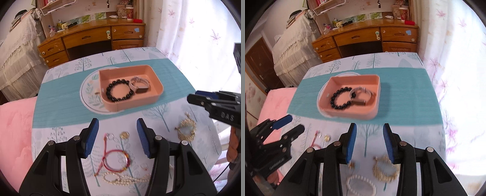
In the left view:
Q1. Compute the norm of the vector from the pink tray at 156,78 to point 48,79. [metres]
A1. 0.483 m

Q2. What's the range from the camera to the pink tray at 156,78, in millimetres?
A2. 272 mm

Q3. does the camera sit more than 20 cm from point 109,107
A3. yes

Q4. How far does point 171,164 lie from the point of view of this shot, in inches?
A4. 6.3 in

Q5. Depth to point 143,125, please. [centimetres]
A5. 9.9 cm

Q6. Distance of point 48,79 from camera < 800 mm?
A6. yes

